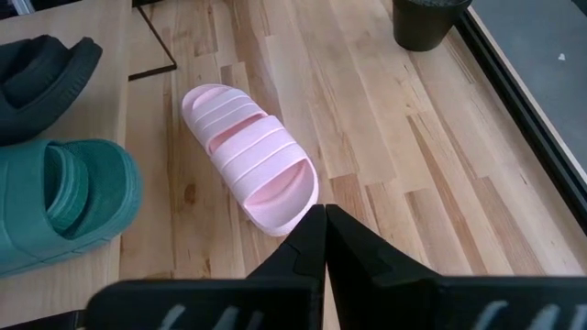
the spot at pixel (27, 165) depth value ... 8.9 inches
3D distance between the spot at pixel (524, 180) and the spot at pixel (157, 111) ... 22.1 inches
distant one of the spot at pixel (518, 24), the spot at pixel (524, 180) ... the spot at pixel (518, 24)
